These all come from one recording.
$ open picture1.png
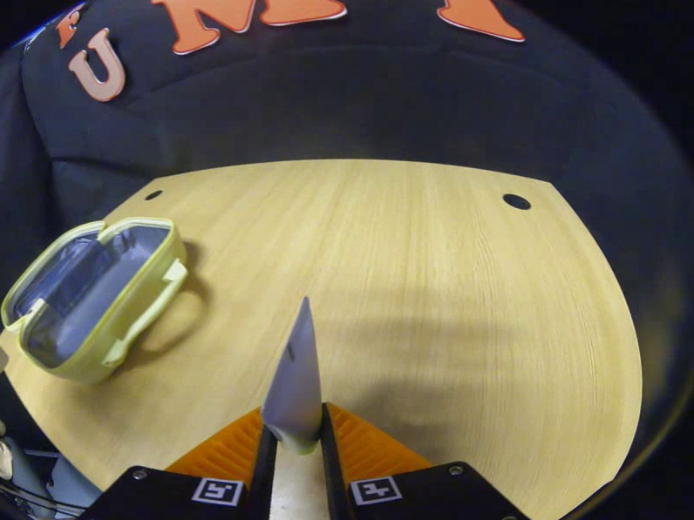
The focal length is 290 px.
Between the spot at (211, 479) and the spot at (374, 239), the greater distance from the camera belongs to the spot at (374, 239).
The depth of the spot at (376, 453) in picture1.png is 0.09 m.
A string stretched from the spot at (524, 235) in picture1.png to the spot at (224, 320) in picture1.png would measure 0.44 m.
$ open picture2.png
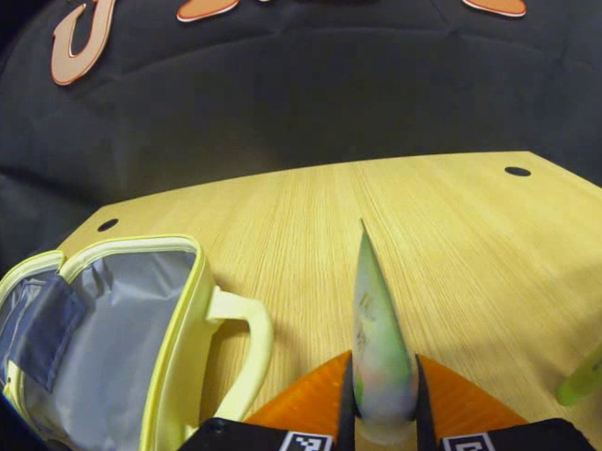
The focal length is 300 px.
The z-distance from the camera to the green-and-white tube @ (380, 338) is 0.10 m.
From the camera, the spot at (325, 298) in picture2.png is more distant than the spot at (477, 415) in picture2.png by 0.19 m.
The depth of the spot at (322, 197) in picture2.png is 0.46 m.
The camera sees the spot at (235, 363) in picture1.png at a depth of 0.24 m.
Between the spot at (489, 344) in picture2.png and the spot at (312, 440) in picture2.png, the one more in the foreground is the spot at (312, 440) in picture2.png.
